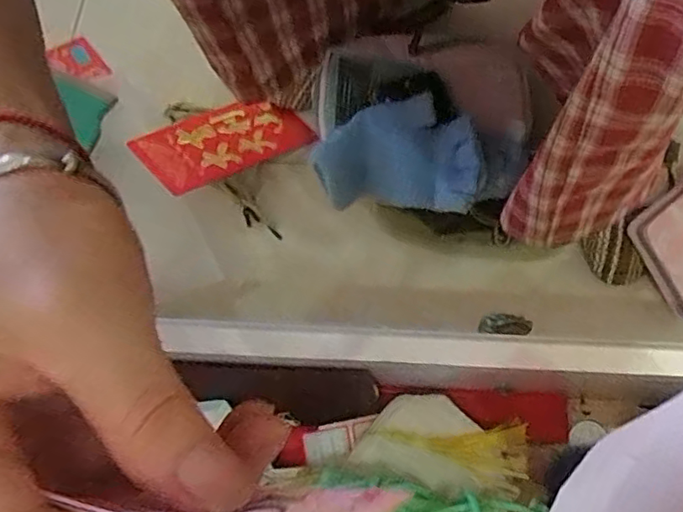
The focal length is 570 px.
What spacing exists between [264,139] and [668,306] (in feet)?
1.421

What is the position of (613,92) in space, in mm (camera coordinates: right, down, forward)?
(118, -72, 232)

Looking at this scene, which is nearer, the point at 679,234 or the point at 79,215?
the point at 79,215

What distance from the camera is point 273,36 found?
1.576ft

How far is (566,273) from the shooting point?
520 millimetres

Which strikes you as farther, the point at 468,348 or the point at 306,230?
the point at 306,230

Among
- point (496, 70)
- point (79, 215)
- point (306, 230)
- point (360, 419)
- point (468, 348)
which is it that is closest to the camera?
point (79, 215)

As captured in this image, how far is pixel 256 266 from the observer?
577mm

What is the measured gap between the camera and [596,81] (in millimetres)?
235

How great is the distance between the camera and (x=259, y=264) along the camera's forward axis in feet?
1.897

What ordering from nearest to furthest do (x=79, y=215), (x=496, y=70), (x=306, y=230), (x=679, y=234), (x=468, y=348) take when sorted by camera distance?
(x=79, y=215) → (x=468, y=348) → (x=679, y=234) → (x=496, y=70) → (x=306, y=230)

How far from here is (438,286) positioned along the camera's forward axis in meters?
0.534

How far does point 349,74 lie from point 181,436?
43.0cm

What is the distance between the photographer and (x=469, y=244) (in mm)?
535

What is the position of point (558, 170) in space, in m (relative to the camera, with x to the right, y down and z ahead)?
(0.126, -0.050, 0.316)

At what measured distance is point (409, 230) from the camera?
550 millimetres

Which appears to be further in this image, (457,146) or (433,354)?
(457,146)

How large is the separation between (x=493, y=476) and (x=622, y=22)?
236 mm

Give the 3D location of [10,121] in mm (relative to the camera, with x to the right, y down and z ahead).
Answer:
(-99, -41, 193)

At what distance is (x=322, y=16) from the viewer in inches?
19.50

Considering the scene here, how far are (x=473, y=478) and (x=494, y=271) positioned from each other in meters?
0.255

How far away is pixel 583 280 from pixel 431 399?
0.890 ft

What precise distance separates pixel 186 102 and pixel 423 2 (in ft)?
0.906
